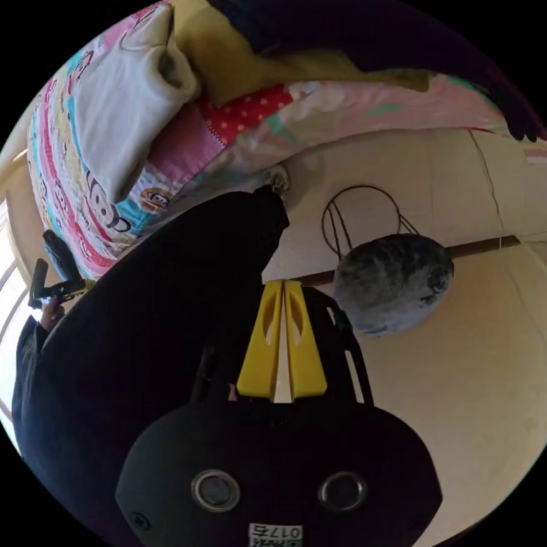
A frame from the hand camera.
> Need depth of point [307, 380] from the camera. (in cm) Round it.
6 centimeters from the camera.
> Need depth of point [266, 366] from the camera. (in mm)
Roughly 63 millimeters from the viewpoint.
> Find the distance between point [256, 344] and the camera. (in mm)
It's roughly 72 millimeters from the lens.
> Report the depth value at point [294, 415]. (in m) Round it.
Close to 0.04 meters.
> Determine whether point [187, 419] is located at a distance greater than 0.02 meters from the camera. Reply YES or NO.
YES
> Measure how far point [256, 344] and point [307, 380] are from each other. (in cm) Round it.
~3 centimeters
